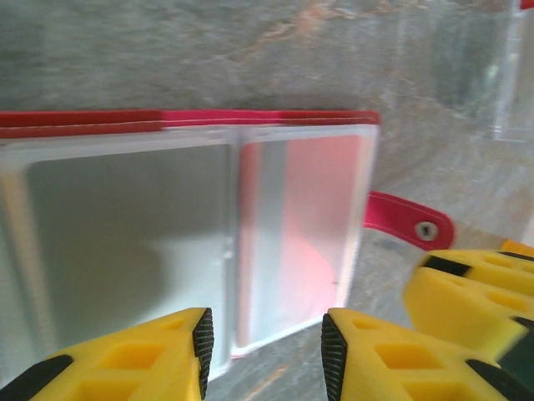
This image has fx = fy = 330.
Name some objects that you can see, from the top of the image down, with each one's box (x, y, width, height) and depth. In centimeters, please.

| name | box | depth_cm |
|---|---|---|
| clear plastic case | [495, 3, 39, 137] | 27.9 |
| clear plastic case | [0, 124, 379, 259] | 11.9 |

